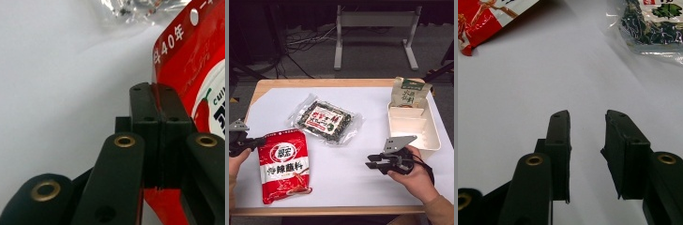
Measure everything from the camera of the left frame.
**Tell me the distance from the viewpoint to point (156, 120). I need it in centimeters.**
Estimated at 8.8 cm.

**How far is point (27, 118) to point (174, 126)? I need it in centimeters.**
I'd say 12.1 cm.

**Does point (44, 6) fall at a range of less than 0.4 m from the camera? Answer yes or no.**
Yes

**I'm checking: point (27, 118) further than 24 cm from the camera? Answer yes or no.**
No

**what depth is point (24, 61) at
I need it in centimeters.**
It's about 19.6 cm away.

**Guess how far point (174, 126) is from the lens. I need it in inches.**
The depth is 3.4 in.

